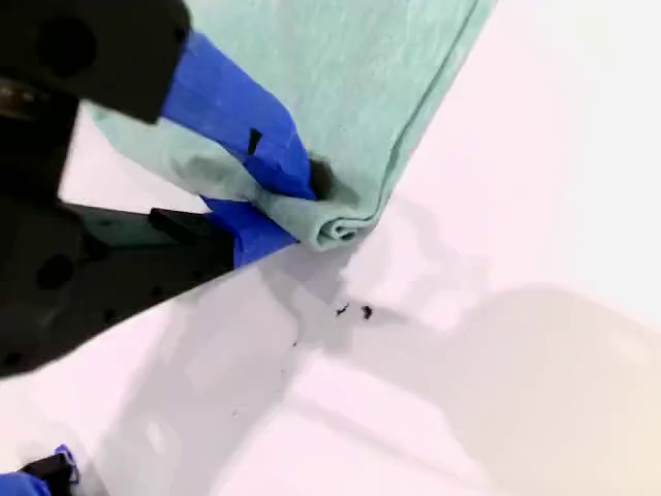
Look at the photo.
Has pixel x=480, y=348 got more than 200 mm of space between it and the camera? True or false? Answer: false
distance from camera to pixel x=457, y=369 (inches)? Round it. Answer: It's about 4 in away.
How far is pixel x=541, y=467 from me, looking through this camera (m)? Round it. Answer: Somewhere near 0.09 m.
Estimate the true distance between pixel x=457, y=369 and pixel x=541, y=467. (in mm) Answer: approx 25 mm
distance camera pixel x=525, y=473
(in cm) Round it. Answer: Close to 9 cm.
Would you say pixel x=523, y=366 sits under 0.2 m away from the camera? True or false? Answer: true
